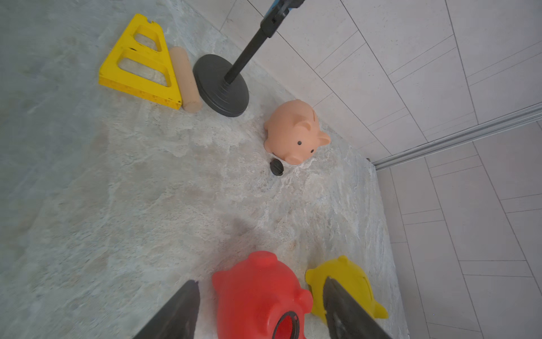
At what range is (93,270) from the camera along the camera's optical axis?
183 millimetres

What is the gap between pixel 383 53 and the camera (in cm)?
44.5

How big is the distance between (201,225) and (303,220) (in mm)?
226

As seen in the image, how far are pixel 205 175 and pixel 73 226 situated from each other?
5.90 inches

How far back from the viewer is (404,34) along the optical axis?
1.333 feet

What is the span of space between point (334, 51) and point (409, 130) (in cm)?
44.3

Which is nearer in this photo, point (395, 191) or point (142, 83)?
point (142, 83)

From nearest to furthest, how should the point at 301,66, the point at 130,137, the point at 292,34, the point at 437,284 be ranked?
the point at 130,137
the point at 292,34
the point at 301,66
the point at 437,284

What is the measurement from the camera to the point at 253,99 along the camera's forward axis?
409 millimetres

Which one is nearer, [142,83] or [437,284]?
[142,83]

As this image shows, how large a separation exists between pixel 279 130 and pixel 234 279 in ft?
0.781

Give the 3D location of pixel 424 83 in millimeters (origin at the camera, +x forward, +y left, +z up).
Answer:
(514, -442, 242)

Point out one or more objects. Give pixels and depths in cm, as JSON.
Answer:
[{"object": "peach-pink piggy bank", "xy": [296, 132], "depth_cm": 33.3}]

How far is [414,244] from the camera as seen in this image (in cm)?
68.5

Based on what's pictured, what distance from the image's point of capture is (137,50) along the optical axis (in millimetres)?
262

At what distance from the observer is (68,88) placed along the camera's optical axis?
0.210m

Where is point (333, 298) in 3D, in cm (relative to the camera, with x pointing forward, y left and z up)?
(8.1, -3.0, -4.8)

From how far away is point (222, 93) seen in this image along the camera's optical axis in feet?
1.103
